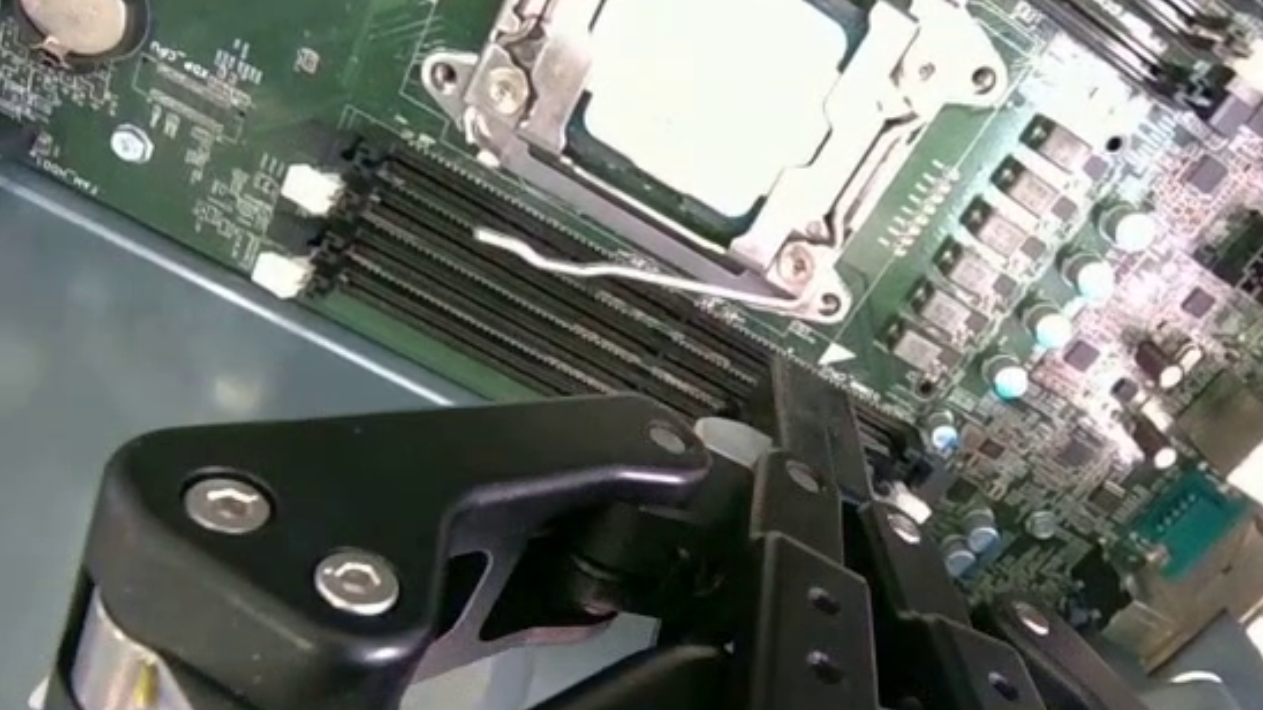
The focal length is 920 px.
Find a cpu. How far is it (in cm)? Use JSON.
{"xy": [699, 56], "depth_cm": 17.5}
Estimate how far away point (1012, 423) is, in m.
0.225
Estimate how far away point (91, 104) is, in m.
0.188
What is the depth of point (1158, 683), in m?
0.219
